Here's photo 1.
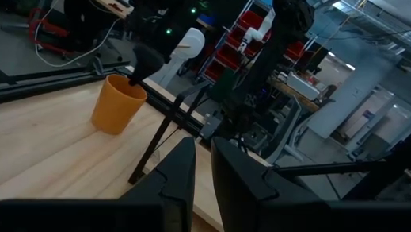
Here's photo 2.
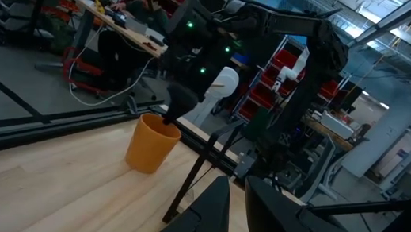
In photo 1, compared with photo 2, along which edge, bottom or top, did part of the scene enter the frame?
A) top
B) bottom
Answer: B
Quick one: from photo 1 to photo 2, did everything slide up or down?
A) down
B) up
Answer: A
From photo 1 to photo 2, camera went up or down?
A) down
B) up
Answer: B
